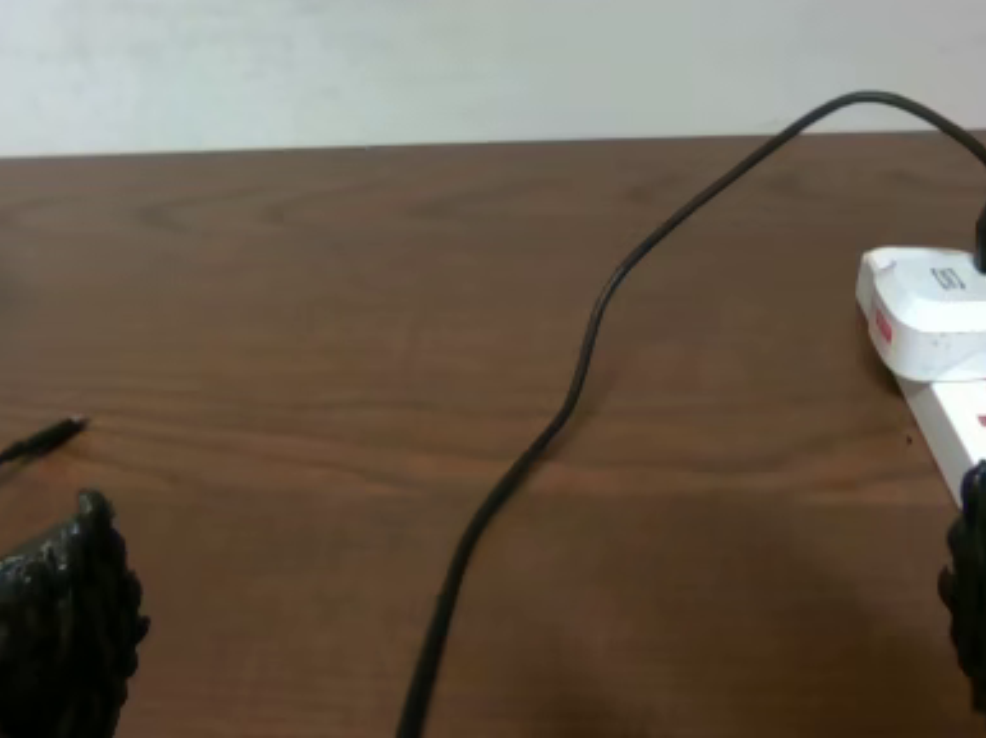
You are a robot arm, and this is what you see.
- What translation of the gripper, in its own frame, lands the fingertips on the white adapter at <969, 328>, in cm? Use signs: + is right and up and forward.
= (16.7, -7.6, 20.3)
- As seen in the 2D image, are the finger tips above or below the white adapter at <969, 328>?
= below
